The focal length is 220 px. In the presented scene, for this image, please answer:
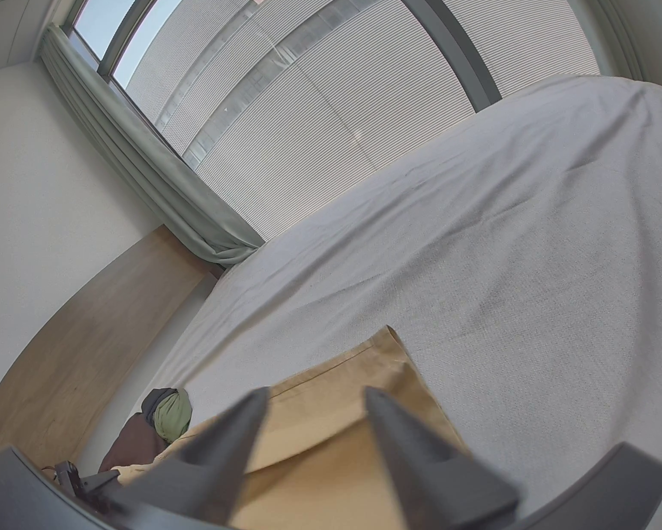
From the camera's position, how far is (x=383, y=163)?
977 millimetres

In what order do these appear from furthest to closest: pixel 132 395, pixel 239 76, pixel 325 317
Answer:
pixel 239 76, pixel 132 395, pixel 325 317

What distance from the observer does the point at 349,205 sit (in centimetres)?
72.6

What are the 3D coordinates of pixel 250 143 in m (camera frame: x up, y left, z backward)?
(0.604, 0.390, -0.980)

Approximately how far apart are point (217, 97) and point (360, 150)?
29.51 inches

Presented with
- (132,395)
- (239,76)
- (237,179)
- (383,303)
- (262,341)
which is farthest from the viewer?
(237,179)

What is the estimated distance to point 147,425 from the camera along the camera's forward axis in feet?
1.057

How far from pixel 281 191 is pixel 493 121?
0.950 meters

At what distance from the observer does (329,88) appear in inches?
32.48

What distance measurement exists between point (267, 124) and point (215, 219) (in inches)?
21.65

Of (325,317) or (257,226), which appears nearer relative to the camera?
(325,317)

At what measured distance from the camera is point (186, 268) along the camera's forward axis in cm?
107.9

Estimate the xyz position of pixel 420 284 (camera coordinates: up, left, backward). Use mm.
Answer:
(-24, -110, -262)

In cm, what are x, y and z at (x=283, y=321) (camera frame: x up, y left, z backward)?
(-10.5, 8.8, -39.9)

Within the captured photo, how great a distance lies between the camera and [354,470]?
0.117 meters

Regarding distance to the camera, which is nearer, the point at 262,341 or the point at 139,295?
the point at 262,341

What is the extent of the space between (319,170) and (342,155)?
131 mm

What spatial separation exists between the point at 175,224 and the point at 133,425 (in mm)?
1010

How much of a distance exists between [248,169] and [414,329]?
3.687 ft

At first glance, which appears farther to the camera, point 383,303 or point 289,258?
point 289,258

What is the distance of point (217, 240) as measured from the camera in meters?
1.128

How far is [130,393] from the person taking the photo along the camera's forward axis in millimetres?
612

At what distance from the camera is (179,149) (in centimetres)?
99.4
